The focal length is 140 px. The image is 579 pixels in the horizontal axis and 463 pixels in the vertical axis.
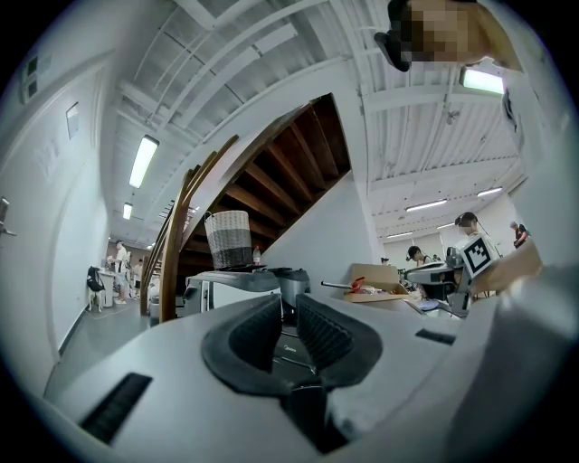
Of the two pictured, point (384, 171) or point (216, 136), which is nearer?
point (216, 136)

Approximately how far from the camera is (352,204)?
1.88m

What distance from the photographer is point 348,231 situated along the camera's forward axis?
1.81 m

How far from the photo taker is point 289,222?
2161mm

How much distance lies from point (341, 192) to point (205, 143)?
192.2cm

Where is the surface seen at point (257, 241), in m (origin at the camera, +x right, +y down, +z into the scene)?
(-0.461, 0.191, 2.130)

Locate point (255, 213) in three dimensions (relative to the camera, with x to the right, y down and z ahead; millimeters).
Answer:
(-380, -198, 1649)

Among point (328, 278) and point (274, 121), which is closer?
point (274, 121)

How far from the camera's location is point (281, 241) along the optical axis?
7.292 feet

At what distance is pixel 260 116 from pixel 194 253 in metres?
1.71

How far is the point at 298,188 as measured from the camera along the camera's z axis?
5.538ft

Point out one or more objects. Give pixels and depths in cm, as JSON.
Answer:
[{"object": "wooden staircase", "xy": [180, 236], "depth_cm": 132.9}, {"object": "woven basket", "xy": [230, 238], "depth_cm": 97.2}]

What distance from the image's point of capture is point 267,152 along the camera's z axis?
3.715ft

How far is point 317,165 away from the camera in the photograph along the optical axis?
1628 mm

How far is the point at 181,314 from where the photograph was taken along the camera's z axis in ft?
4.26

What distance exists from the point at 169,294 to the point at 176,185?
180.9cm

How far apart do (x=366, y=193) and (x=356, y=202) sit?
30.75 inches

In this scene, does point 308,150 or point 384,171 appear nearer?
point 308,150
